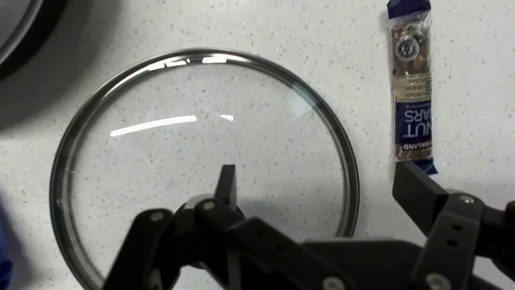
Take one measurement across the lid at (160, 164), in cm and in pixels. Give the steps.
True size ≈ 27.2 cm
Edge pixels: (50, 188), (341, 127)
Size in the image = √((341 - 50)² + (188 - 127)²) = 297 px
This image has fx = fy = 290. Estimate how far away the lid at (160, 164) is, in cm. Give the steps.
Depth = focal length · true size / size in the image = 290 · 27.2 / 297 = 26.6 cm
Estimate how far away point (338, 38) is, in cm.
26.9
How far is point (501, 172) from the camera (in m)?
0.310
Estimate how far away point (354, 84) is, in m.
0.278
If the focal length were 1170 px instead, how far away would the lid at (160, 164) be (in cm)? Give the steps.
Depth = focal length · true size / size in the image = 1170 · 27.2 / 297 = 107.2 cm
